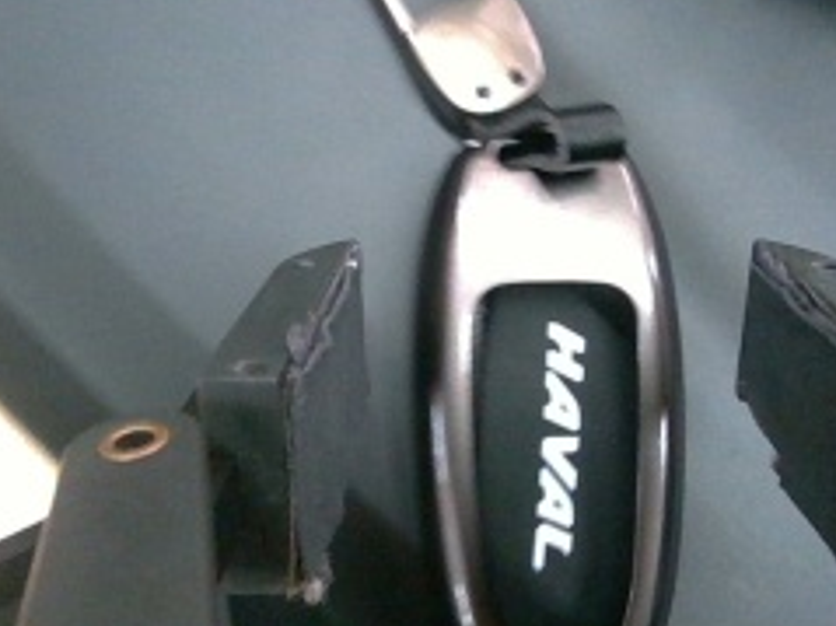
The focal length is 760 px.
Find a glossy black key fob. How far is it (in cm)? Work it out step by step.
Position in the image: (547, 306)
Edge pixels: (431, 407), (680, 407)
Size in pixels = 680 - 431 = 249 px
Physical size ≈ 3.4 cm
Depth = focal length · physical size / size in pixels = 760 · 3.4 / 249 = 10.4 cm
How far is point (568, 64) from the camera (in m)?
0.14
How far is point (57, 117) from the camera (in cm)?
13.0
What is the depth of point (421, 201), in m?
0.13
